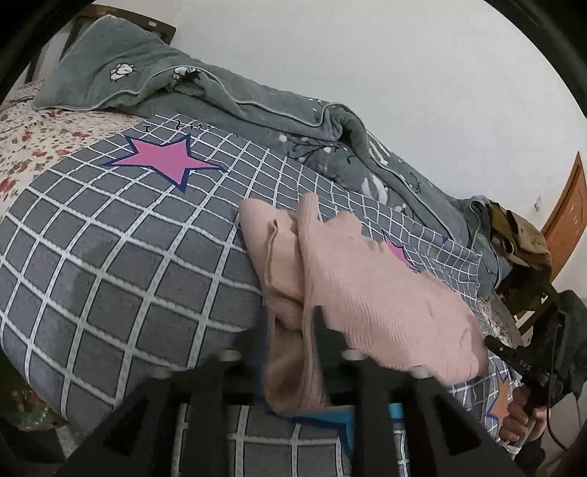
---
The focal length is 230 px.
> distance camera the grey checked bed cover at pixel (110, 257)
It's 12.8cm away.
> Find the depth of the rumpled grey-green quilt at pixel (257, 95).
Close to 44.7cm.
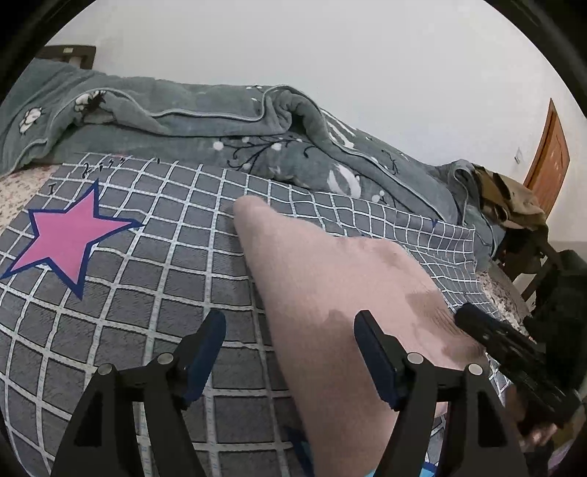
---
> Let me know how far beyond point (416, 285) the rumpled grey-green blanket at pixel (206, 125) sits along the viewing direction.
12.3cm farther.
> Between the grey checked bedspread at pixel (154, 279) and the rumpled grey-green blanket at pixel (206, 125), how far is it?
About 30.5cm, straight-line.
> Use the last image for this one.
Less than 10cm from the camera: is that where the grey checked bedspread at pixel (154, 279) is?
no
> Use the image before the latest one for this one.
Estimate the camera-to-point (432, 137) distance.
Roughly 74.0cm.
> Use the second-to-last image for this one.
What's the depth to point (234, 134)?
41.0cm, roughly.
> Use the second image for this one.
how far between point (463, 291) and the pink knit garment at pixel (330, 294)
It's about 46.9cm.
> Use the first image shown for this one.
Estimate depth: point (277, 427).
12.3cm, roughly.
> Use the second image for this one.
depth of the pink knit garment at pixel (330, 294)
Roughly 15.8cm.
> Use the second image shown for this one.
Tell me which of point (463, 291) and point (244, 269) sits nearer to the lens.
Pretty sure it's point (244, 269).
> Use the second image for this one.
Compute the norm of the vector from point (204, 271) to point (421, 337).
Close to 20.3cm.
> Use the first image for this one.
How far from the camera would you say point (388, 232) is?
I'd say 50.2cm.
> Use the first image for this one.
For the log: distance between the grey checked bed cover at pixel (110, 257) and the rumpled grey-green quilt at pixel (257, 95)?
I get 50.7cm.
